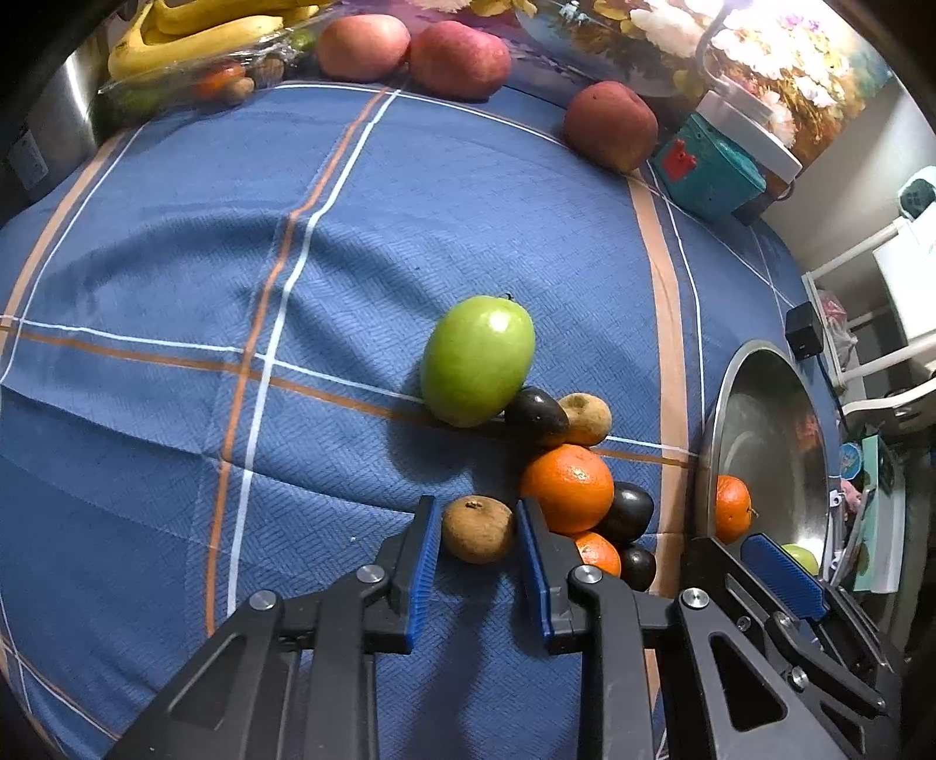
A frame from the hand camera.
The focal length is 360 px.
Which side edge of the image, left or right, would the steel basin located at (761,431) reach first if pushed sideways along the shortest route out?

Right

Suppose the steel basin located at (761,431) gets flicked horizontally so it crosses the whole picture before leaving. Does it go left or right?

Left

